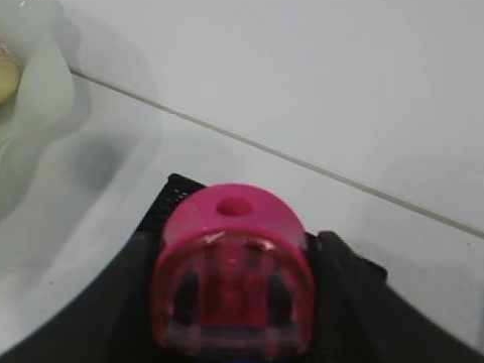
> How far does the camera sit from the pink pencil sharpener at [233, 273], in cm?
About 9.8 centimetres
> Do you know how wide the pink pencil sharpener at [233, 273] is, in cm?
About 3.2 centimetres
